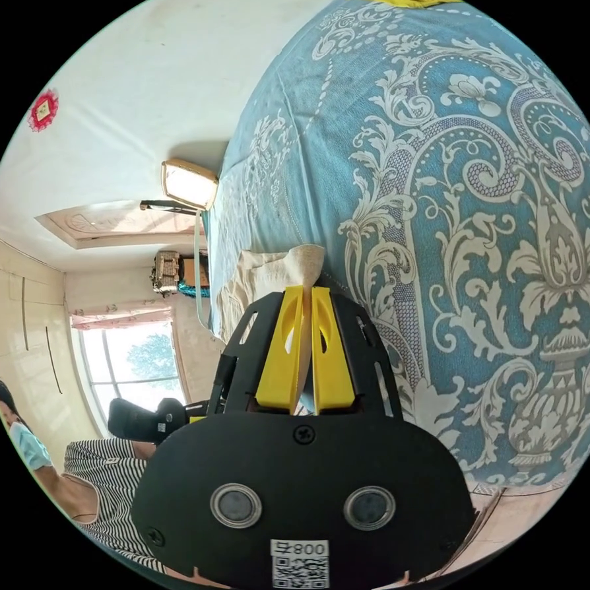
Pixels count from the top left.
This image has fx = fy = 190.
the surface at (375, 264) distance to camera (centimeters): 15.5
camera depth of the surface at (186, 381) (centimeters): 267.3
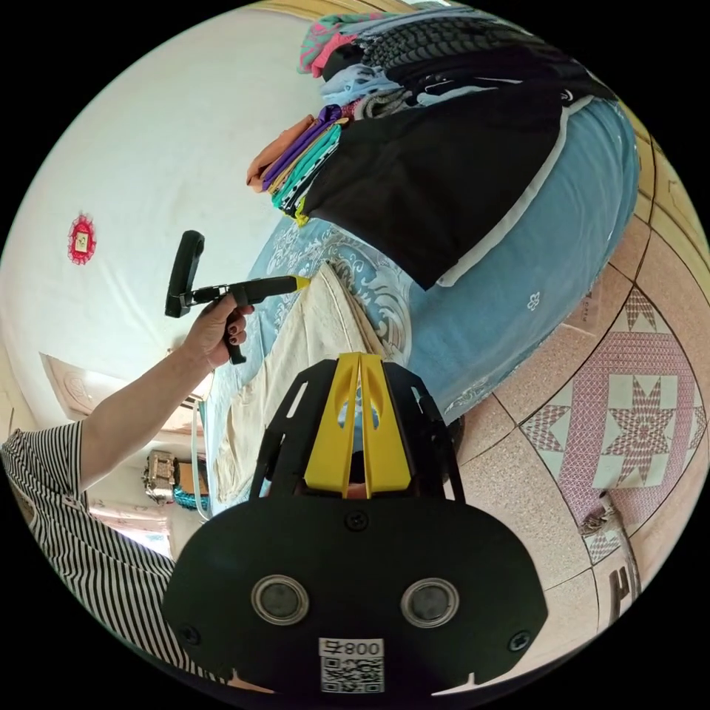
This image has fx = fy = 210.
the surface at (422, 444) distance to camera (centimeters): 7.0
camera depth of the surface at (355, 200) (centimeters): 21.5
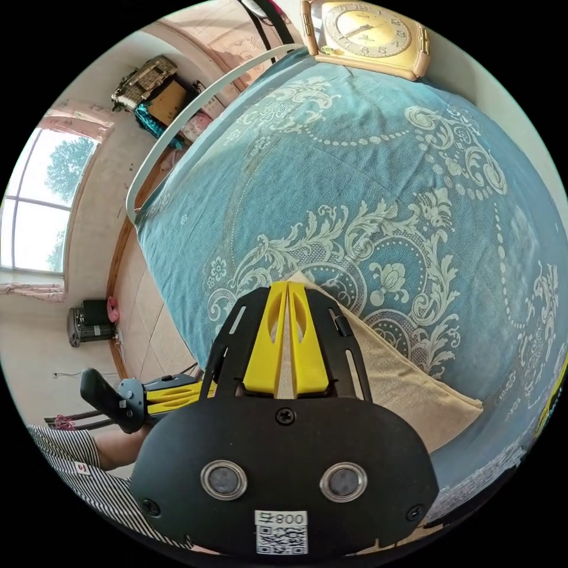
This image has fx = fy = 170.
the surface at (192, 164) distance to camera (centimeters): 32.1
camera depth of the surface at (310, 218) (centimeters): 20.8
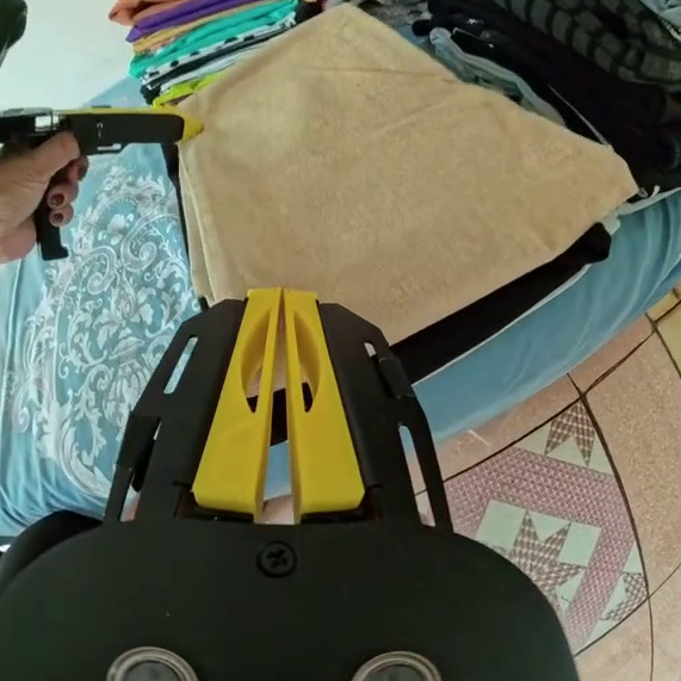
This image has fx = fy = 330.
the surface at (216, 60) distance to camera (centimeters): 44.0
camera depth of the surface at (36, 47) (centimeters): 39.9
